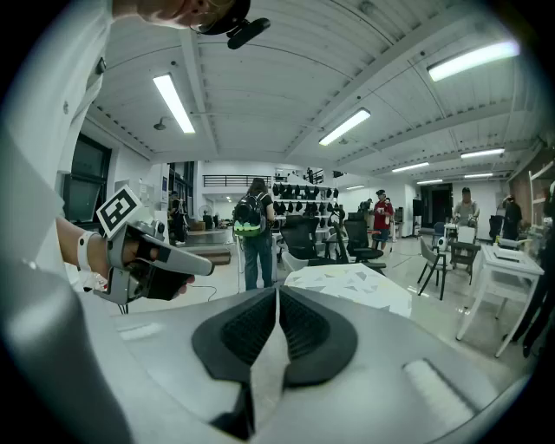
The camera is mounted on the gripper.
[INFO] closer to viewer the cloth seen at [352, 284] vs the spot at [285, 223]: cloth seen at [352, 284]
[INFO] closer to viewer the spot at [299, 148] vs the green backpack seen at [252, 228]: green backpack seen at [252, 228]
[INFO] closer to viewer the spot at [299, 198] vs the spot at [275, 130]: spot at [275, 130]
[INFO] closer to viewer the spot at [351, 296] vs the spot at [311, 119]: spot at [351, 296]
[INFO] the spot at [172, 138] distance to camera (feet): 7
